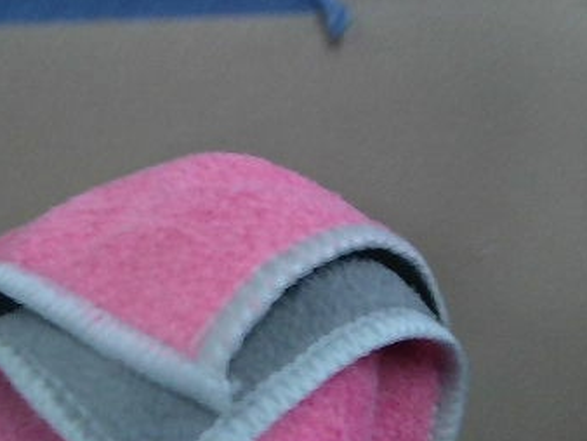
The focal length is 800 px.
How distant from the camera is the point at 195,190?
0.169m

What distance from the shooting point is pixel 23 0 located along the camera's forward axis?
19.3 cm

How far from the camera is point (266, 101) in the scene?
7.89 inches

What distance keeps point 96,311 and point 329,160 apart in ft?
0.259

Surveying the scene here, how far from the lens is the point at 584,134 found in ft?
0.680

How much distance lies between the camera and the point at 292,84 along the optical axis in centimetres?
20.0

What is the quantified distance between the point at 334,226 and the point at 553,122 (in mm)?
78

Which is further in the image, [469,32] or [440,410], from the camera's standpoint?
[469,32]

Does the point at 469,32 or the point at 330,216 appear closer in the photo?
the point at 330,216

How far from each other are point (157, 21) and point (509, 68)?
8.9 centimetres

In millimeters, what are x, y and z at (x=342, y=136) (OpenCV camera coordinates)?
(12, -21, 203)

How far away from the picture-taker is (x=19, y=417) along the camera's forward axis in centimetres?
15.6

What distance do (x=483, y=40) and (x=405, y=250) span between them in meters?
0.059

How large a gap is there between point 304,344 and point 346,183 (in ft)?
0.233

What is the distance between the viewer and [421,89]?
0.203 metres

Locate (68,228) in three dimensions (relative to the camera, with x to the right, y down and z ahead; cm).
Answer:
(-4.7, 0.2, 16.6)

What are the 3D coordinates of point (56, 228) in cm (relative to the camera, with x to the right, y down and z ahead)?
(-5.0, 0.2, 16.6)

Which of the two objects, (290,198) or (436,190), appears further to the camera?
(436,190)

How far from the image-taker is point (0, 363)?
0.152 m

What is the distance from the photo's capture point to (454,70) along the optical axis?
203 millimetres

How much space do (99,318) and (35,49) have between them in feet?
0.272
